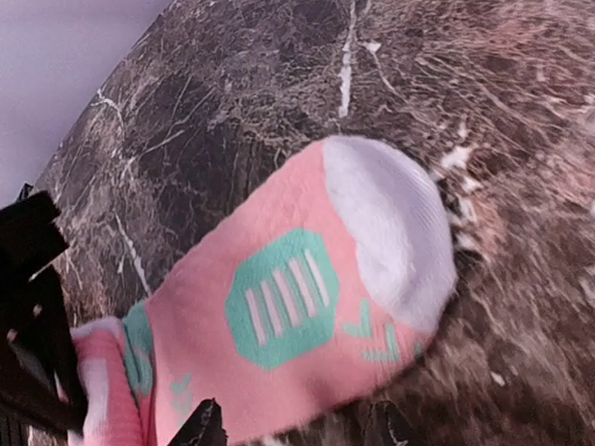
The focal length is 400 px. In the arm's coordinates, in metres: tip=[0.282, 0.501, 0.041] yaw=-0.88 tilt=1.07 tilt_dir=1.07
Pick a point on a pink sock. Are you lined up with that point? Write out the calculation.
Pink sock: at (316, 290)
Spot straight below the gripper: (347, 417)
Offset right in the picture ≈ -0.001 m
Offset up in the picture ≈ 0.040 m
Picture right, in the arm's axes = (cos(yaw), sin(yaw)) = (cos(-0.88), sin(-0.88)) = (0.637, -0.771)
Picture up, in the arm's axes = (-sin(yaw), cos(yaw)) = (0.771, 0.637)
Move = offset right · picture right + offset up · picture up = -0.001 · (0.637, -0.771) + 0.040 · (0.771, 0.637) = (0.030, 0.026) m
New position = tip + move = (0.282, 0.501) + (0.030, 0.026) = (0.312, 0.527) m
Distance to move = √(0.030² + 0.026²) = 0.040 m
Lined up (within 0.02 m)? 0.040 ≥ 0.02, so no
